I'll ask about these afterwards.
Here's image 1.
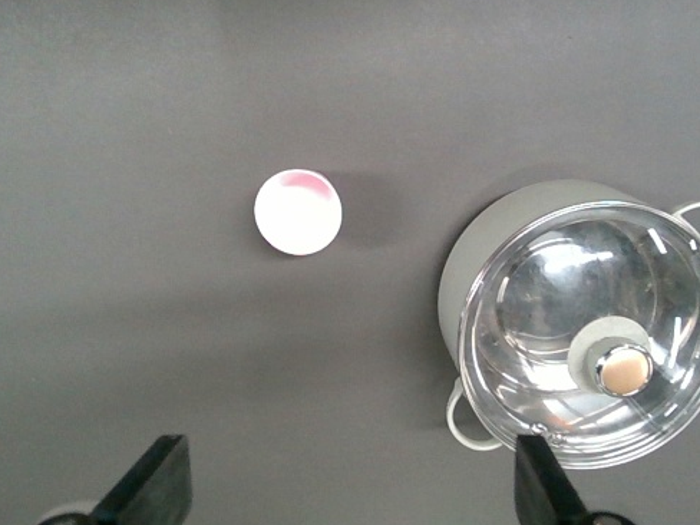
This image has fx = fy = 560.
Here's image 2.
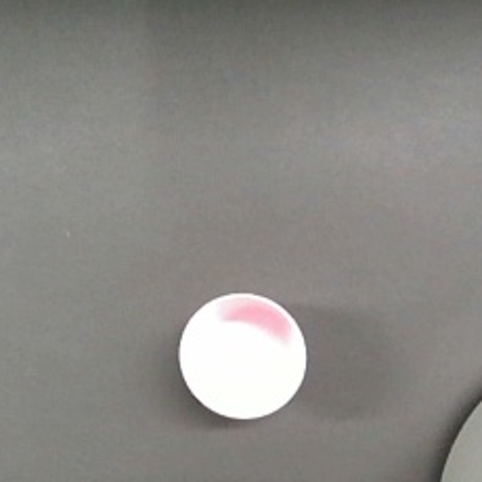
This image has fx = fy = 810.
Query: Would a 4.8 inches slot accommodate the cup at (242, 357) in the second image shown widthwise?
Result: yes
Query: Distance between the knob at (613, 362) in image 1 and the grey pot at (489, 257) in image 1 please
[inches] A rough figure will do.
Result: That's roughly 5 inches.
